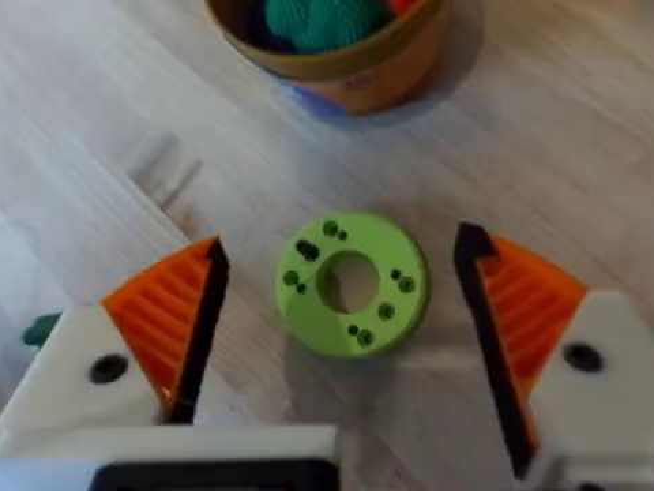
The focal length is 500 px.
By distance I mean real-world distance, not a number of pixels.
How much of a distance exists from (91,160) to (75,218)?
0.047m

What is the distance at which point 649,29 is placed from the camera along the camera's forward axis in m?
0.311

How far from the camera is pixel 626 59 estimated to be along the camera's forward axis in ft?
1.014

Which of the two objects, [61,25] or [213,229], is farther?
[61,25]

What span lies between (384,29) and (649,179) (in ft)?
0.589

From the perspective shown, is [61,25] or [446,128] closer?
[446,128]

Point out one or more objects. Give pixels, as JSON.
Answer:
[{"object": "flat lime-green plastic ring", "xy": [352, 284]}]

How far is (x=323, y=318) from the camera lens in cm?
28.9

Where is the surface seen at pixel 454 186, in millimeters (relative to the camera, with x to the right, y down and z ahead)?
(80, -37, 312)

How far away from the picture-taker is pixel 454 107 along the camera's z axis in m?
0.326

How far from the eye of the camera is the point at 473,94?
32.6 centimetres

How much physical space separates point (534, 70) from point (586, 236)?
11.4 cm

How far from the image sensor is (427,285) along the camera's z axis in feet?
0.955

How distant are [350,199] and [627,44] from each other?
0.199 m

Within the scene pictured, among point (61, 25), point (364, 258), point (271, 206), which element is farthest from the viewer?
point (61, 25)

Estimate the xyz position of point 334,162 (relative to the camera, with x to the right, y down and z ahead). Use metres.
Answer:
(0.005, -0.055, 0.334)

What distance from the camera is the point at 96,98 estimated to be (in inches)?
15.55

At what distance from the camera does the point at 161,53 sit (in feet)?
1.292
